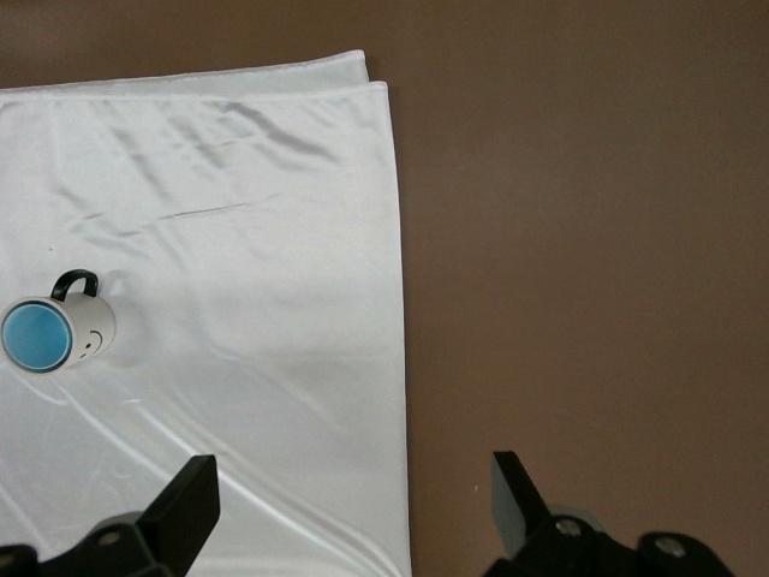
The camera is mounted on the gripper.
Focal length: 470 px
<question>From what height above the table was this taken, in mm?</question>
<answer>592 millimetres.</answer>
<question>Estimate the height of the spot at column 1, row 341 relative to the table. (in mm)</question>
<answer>96 millimetres.</answer>
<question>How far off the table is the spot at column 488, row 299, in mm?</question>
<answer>0 millimetres.</answer>
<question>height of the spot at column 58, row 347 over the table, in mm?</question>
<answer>90 millimetres.</answer>
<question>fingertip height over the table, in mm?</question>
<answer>437 millimetres.</answer>
